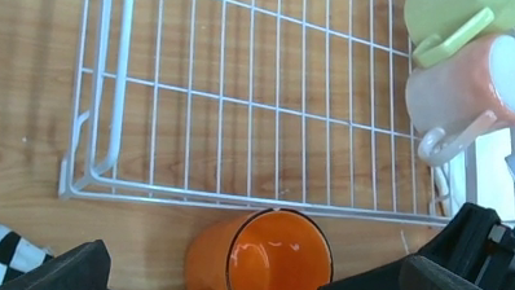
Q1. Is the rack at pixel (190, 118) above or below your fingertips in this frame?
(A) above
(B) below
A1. (A)

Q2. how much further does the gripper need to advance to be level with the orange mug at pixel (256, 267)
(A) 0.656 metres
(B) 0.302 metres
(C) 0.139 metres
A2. (C)

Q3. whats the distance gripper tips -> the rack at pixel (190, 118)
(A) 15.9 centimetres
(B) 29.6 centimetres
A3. (B)

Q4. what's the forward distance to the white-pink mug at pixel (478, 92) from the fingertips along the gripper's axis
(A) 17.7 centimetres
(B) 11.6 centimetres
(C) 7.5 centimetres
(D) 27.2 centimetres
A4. (D)

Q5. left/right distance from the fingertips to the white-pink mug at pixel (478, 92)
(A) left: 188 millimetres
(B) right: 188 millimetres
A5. (B)

